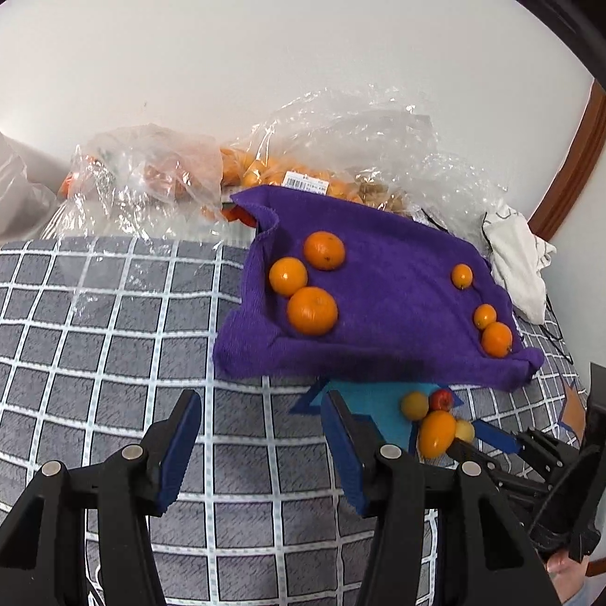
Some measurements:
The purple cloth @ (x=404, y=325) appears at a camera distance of 258 mm.
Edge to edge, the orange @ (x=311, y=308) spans 40 mm.
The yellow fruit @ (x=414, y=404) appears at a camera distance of 196 mm.
